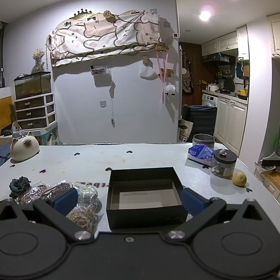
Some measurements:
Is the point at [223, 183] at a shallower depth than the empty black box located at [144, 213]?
Nope.
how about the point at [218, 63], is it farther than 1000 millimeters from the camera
Yep.
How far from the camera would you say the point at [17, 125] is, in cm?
About 122 centimeters.
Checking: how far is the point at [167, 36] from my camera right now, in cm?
About 117 centimeters.
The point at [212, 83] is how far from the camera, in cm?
About 304 centimeters.
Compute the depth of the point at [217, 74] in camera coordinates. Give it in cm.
About 318 centimeters.
